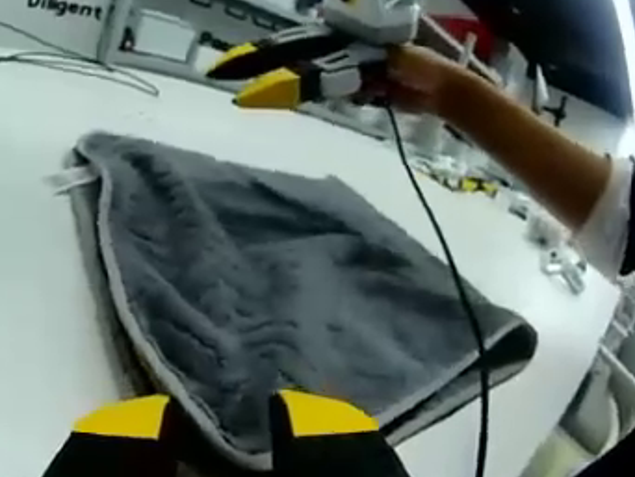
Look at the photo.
Find the distance between the spot at <58, 351> and the spot at <307, 323>. Report lengths in cm. No need to be exact. Leave out the unit. Answer: 12
The spot at <149, 182> is how far from the camera (cm)? No need to be exact. Leave out the unit. Answer: 28
Between the spot at <190, 121> and the spot at <496, 77>, which is nearer the lens? Answer: spot at <190, 121>
Estimate the distance between the camera and the spot at <307, 323>. Report lengths in cm. No need to be exact. Leave out the unit. Answer: 19
